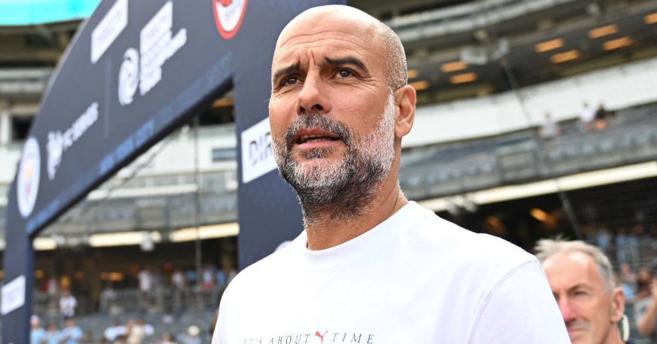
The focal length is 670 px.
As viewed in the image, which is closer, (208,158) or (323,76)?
(323,76)

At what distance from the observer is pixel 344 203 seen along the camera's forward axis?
1147mm

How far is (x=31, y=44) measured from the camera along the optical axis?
2669cm

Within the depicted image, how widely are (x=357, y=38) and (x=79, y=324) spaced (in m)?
14.0

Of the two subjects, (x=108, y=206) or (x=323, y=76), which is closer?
(x=323, y=76)

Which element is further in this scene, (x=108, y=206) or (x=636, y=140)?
(x=108, y=206)

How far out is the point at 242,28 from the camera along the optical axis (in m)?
2.58

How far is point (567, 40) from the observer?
66.5ft

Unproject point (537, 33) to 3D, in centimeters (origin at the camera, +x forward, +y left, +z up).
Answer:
(2025, -634, 419)

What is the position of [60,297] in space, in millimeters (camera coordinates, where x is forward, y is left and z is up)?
(15195, 6102, -2848)

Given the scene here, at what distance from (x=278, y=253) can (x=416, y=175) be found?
1806 centimetres

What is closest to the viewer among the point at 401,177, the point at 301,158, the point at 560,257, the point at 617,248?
the point at 301,158

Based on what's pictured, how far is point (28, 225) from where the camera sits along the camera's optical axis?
197 inches

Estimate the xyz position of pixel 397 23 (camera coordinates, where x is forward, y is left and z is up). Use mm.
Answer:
(22141, -2279, 4913)

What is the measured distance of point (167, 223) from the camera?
18562 mm

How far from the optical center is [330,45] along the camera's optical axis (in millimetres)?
1162

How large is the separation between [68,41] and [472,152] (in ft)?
54.9

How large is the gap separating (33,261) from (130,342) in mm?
4962

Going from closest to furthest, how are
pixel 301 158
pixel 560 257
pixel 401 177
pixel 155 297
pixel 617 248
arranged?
pixel 301 158 < pixel 560 257 < pixel 617 248 < pixel 155 297 < pixel 401 177

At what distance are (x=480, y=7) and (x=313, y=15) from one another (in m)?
20.9

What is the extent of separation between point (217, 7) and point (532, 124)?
16.4m

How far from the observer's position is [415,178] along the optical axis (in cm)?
1908

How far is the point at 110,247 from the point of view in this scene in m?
20.6
